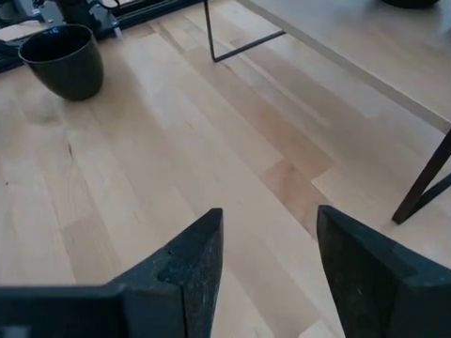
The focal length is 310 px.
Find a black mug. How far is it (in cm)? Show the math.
Position in the image: (56, 47)
Edge pixels: (51, 29), (75, 101)
Size in pixels = √((75 − 51)² + (101 − 29)²) = 76 px
Physical size ≈ 12.1 cm
Depth = focal length × physical size ÷ size in pixels = 310 × 12.1 ÷ 76 = 49.4 cm
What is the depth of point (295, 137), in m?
0.427
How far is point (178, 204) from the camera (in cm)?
37.2
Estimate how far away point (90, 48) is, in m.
0.456
